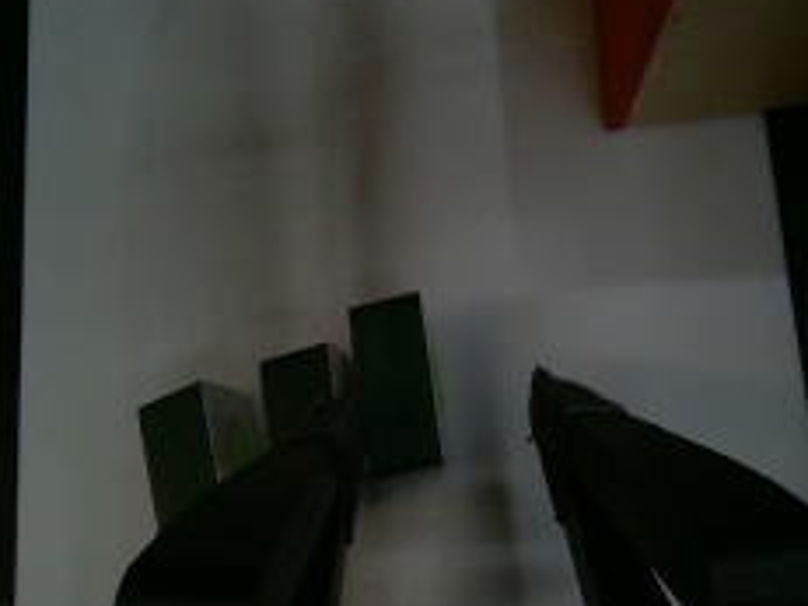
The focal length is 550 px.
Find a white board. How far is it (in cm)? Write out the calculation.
Position in the image: (393, 211)
Edge pixels: (26, 343), (795, 343)
Apparent span = 795 - 26 = 769 px
Physical span ≈ 27.0 cm
Distance = focal length × physical span / apparent span = 550 × 27.0 / 769 = 19.3 cm
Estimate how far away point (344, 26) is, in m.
0.20
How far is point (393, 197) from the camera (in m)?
0.20
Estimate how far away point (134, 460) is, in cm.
19.1
